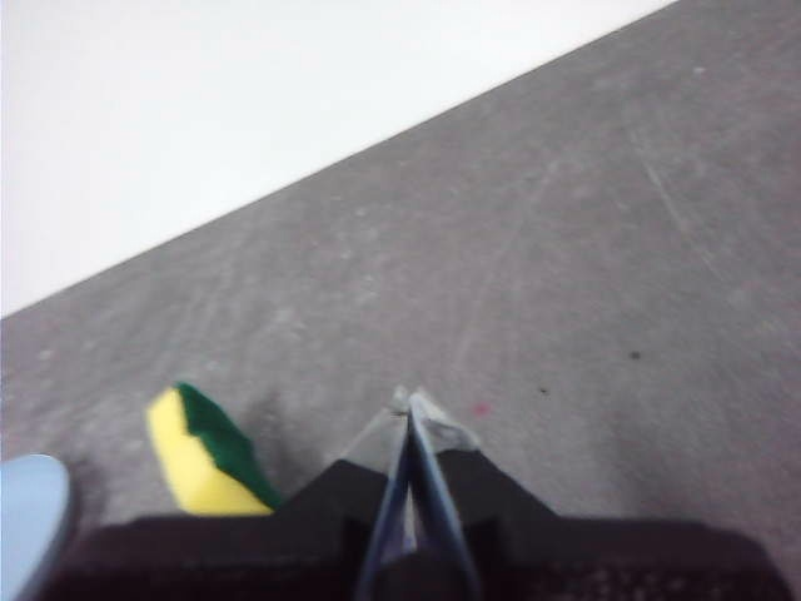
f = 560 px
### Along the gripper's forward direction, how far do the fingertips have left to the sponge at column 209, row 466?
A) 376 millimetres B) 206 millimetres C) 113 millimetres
C) 113 millimetres

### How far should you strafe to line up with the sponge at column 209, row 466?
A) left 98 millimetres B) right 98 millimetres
A) left 98 millimetres

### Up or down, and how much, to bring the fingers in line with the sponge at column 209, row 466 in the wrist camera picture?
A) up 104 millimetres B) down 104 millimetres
B) down 104 millimetres

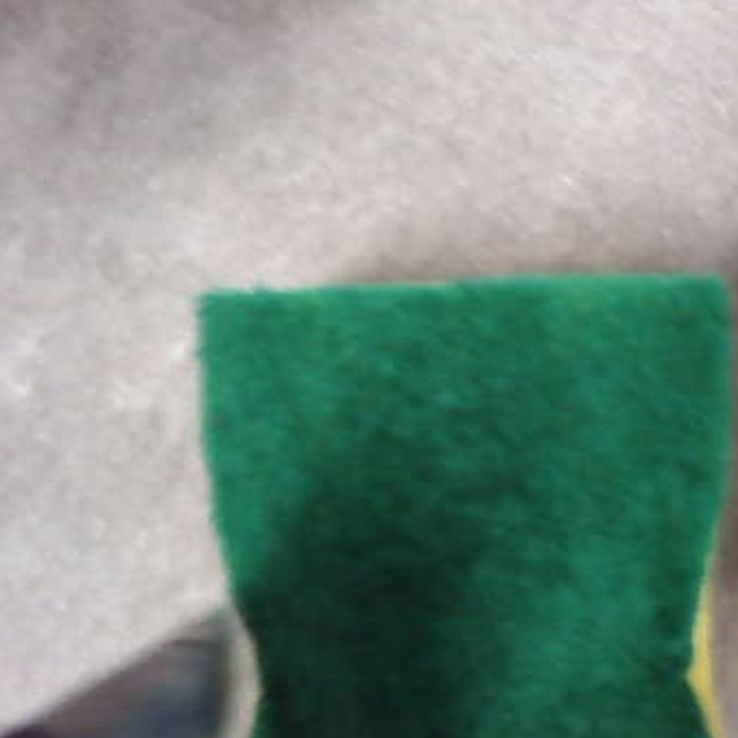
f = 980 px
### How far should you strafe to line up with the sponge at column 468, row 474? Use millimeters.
Left 3 millimetres.

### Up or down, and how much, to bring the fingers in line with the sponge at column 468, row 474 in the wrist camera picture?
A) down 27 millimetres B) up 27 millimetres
B) up 27 millimetres

